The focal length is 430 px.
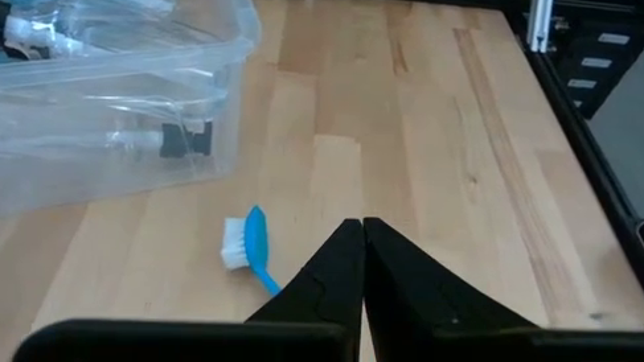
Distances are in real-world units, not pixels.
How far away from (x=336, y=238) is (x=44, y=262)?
319mm

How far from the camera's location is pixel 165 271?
33.1 cm

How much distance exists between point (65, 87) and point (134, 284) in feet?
0.491

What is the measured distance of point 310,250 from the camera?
1.176 feet

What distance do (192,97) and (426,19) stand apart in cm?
44.3

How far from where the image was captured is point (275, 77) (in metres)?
0.501

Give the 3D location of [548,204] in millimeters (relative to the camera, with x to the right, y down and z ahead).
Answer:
(221, 22, 425)

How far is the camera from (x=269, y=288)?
32.3cm

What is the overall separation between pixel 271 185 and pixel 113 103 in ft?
0.505

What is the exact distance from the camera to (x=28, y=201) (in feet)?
1.128

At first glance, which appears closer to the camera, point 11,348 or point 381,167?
point 11,348

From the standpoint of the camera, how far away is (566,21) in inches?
26.49

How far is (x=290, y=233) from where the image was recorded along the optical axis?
36.7 cm

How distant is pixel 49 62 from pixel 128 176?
5.19 inches

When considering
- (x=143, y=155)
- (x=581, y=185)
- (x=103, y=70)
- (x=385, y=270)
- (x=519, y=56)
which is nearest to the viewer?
(x=385, y=270)

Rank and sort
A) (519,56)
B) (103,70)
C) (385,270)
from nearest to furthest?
(385,270), (103,70), (519,56)

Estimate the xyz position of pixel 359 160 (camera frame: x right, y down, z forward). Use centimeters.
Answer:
(3.6, -2.1, 43.0)

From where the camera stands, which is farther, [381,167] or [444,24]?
[444,24]

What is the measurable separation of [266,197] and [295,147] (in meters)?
0.070

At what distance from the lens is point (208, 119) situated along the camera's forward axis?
13.20 inches

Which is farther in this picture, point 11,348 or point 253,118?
point 253,118

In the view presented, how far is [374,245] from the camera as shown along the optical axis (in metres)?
0.089

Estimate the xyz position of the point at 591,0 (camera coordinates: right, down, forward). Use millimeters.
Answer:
(422, -283, 666)
